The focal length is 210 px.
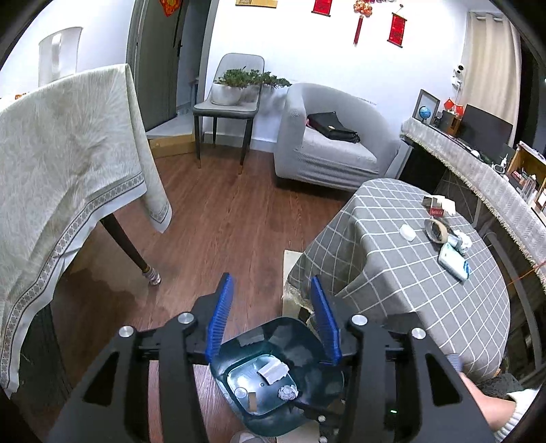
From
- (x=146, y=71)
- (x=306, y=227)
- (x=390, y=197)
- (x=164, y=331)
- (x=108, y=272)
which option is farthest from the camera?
(x=146, y=71)

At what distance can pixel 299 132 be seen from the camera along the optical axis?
1015mm

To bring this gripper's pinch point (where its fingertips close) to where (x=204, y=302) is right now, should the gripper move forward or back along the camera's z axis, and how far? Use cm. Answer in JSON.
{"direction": "back", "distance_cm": 4.0}

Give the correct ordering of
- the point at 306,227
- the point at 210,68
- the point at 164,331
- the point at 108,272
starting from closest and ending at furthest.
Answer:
the point at 164,331 < the point at 108,272 < the point at 306,227 < the point at 210,68

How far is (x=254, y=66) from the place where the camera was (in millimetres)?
1195

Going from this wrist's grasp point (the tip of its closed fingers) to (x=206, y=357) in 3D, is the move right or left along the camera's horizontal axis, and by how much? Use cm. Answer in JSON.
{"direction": "left", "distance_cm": 2.3}

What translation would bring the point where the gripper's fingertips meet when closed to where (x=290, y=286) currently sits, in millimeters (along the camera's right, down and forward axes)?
(51, 124, 402)

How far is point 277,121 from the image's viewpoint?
1550mm

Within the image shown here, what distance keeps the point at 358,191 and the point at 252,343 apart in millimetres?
471

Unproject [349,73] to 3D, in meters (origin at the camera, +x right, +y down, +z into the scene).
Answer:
(0.605, -1.183, 1.227)

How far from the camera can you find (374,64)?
113.2 centimetres

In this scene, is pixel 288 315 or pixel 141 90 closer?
pixel 288 315

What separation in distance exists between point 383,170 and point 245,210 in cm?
85.9

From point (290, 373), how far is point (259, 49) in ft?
6.221

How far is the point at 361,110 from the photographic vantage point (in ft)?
4.111

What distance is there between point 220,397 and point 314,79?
6.267 feet

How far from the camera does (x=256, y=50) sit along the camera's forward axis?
1.170m

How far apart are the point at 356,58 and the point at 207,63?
1162 millimetres

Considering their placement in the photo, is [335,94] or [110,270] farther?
[335,94]

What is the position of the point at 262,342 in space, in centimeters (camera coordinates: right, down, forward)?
(-2.5, 33.1, 53.0)

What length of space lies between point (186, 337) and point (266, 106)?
1715 millimetres

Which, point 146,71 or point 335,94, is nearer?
point 335,94

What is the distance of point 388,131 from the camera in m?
1.042

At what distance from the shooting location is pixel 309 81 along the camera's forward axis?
1316mm

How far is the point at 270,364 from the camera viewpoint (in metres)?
0.528

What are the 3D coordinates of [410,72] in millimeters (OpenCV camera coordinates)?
(1151, -1280, 1086)

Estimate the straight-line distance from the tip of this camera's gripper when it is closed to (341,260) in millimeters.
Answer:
252
